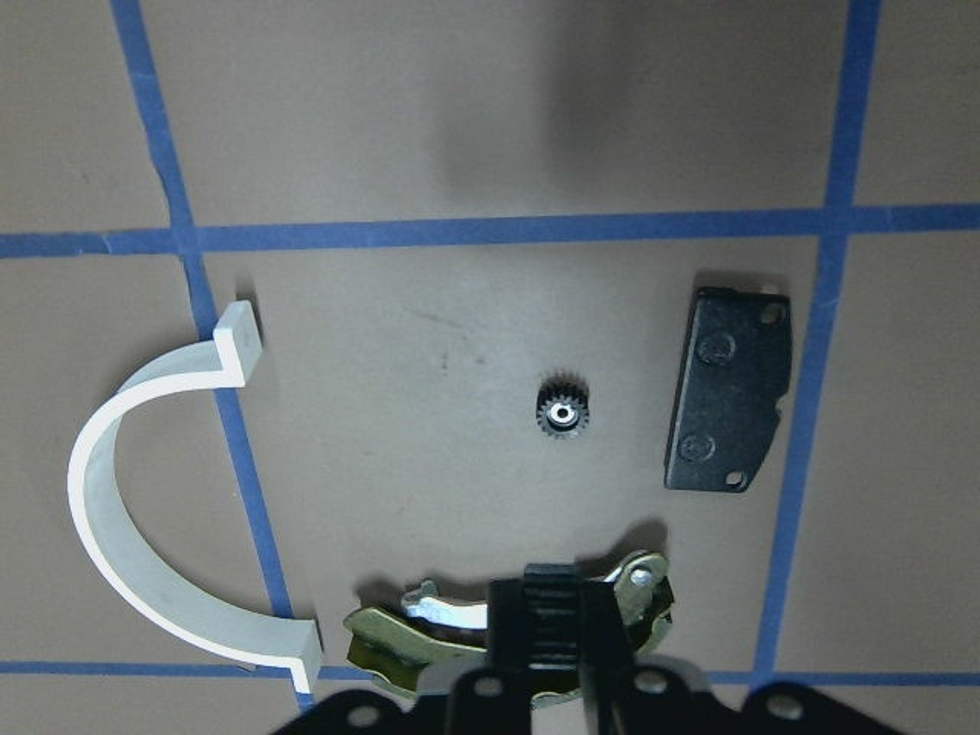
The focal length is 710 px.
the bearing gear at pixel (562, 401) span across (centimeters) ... 2
